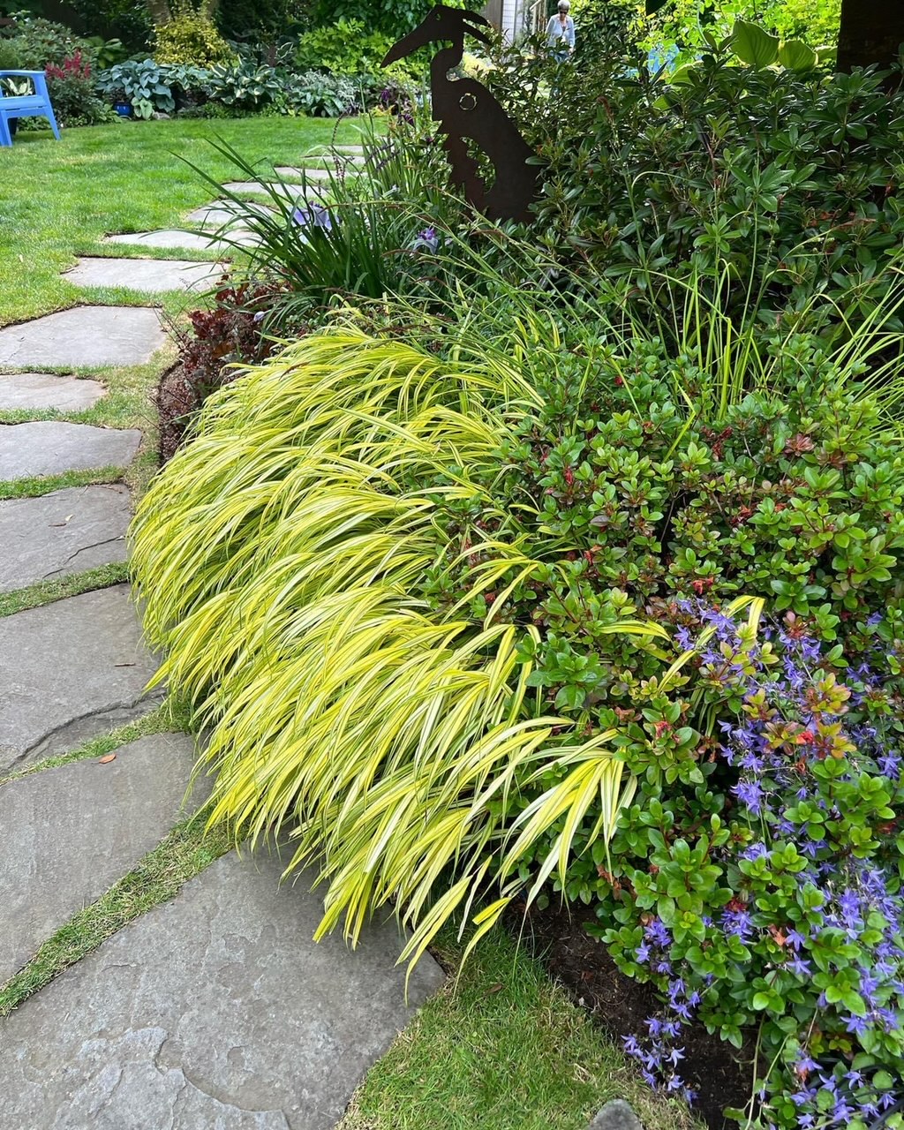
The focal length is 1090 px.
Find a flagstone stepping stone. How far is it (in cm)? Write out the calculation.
Pixel: (144, 274)
Edges: (64, 274), (222, 274)
Span in pixels = 222 − 64 = 158 px
Real span ≈ 65.0 cm
Distance = focal length × real span / span in pixels = 1090 × 65.0 / 158 = 448.4 cm
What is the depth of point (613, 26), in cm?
356.5
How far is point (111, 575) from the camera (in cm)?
306.4
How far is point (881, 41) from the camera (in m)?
2.996
